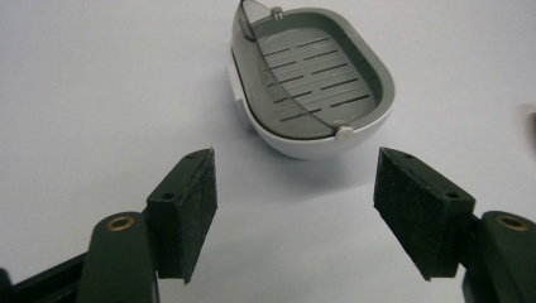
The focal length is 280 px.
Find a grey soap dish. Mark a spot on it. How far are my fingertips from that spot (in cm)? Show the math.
Where the fingertips would meet: at (291, 169), depth ~ 11.4 cm
Grey soap dish: at (311, 81), depth ~ 18.4 cm
Ahead = object depth - fingertip depth = 18.4 - 11.4 = 7.0 cm
Right of the fingertips ~ 2.0 cm
Down from the fingertips ~ -5.5 cm
Straight-line distance = sqrt(ahead**2 + right**2 + down**2) = sqrt(7.0**2 + 2.0**2 + (-5.5)**2) = 9.1 cm
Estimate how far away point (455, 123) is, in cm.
23.8
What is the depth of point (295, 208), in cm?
16.2
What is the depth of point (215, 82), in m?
0.22
